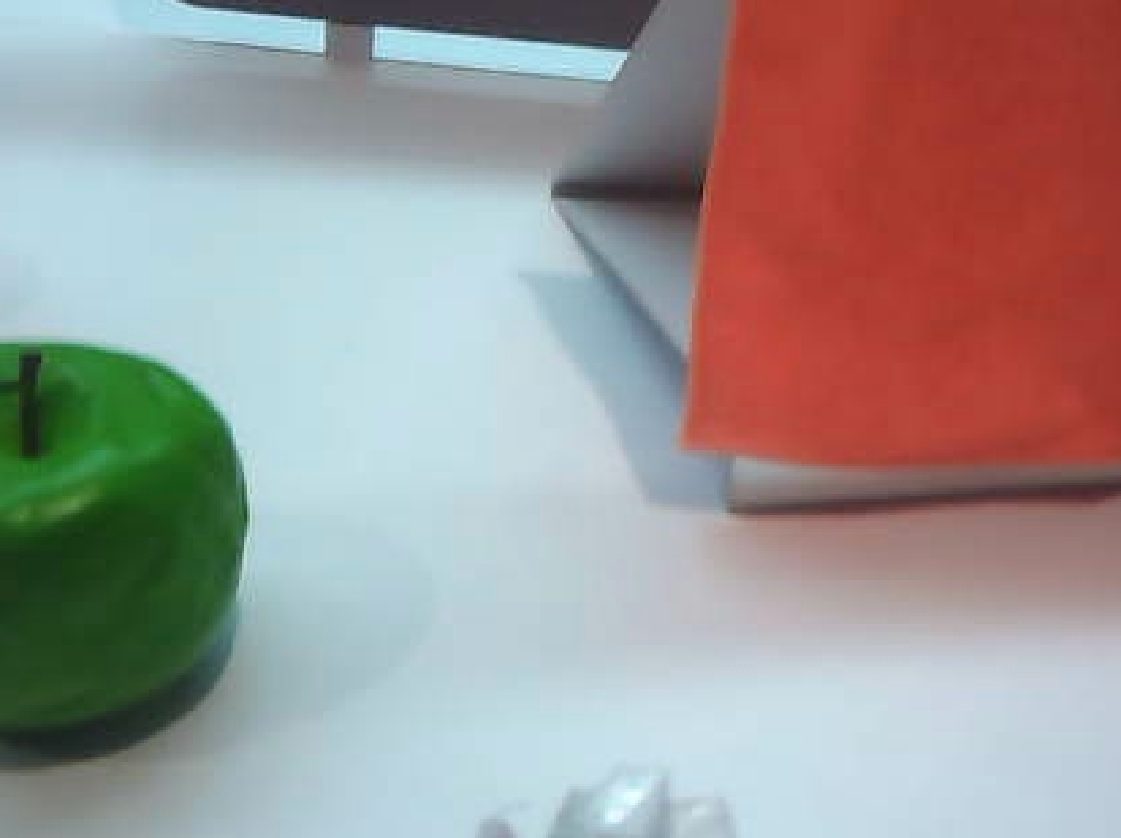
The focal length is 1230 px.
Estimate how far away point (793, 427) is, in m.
0.354
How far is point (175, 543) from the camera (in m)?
0.247
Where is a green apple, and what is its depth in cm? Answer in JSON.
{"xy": [33, 508], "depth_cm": 23.0}
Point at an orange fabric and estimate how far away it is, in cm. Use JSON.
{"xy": [1106, 150], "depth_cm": 35.6}
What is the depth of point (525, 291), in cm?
46.0
